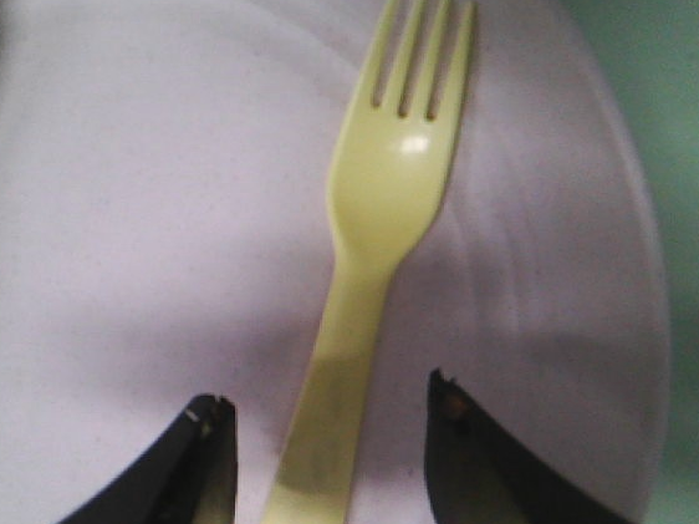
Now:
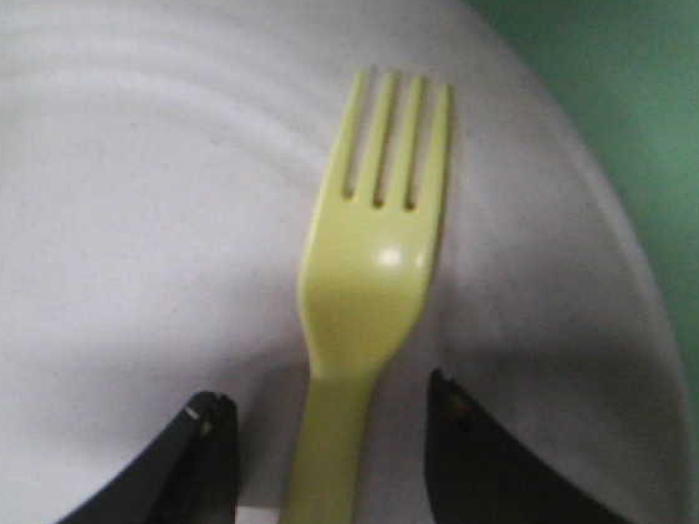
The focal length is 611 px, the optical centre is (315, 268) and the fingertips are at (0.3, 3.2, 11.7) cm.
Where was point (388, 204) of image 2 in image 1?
[411, 115]
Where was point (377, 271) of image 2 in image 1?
[397, 175]
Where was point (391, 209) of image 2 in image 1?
[413, 119]
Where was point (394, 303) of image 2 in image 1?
[414, 202]
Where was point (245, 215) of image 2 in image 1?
[280, 123]
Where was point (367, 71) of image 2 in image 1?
out of view
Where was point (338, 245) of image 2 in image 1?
[365, 151]
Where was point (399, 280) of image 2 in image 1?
[419, 181]
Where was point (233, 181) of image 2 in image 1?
[271, 90]
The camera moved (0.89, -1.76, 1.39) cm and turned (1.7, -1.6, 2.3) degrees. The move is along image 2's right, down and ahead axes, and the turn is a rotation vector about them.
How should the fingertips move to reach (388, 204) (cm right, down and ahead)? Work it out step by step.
In image 1: (411, 115)
Lens distortion: small
Corrected for the turn = (411, 115) rotated by (-1.7, 1.6, -2.3) degrees = (422, 129)
Parallax in y = 129 - 204 = -75 px
Pixels from centre = 129 - 268 = -139 px
Depth = (focal length * move down - pixels from centre * move ahead) / parallax = (611 * (-1.76) - (-139) * 1.39) / (-75) = (-1075.36 - (-193.21)) / (-75) = -882.15 / (-75) = 11.8 cm
Right of the camera = (x - centre x) * depth / focal length = (388 - 315) * 11.8 / 611 = 1.4 cm
Down from the camera = (y - centre y) * depth / focal length = (204 - 268) * 11.8 / 611 = -1.2 cm
Offset = (right, down, depth) - fingertips = (1.4, -1.2, 11.8) - (0.3, 3.2, 11.7) = (1.1, -4.4, 0.1) cm
Is that point where the fingertips would close? no
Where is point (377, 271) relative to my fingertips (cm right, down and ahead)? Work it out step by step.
In image 1: (397, 175)
Lens distortion: small
Corrected for the turn = (397, 175) rotated by (-1.7, 1.6, -2.3) degrees = (411, 190)
Parallax in y = 190 - 271 = -81 px
Pixels from centre = 190 - 268 = -78 px
Depth = (focal length * move down - pixels from centre * move ahead) / parallax = (611 * (-1.76) - (-78) * 1.39) / (-81) = (-1075.36 - (-108.42)) / (-81) = -966.94 / (-81) = 11.9 cm
Right of the camera = (x - centre x) * depth / focal length = (377 - 315) * 11.9 / 611 = 1.2 cm
Down from the camera = (y - centre y) * depth / focal length = (271 - 268) * 11.9 / 611 = 0.1 cm
Offset = (right, down, depth) - fingertips = (1.2, 0.1, 11.9) - (0.3, 3.2, 11.7) = (0.9, -3.1, 0.2) cm
Is that point where the fingertips would close? no
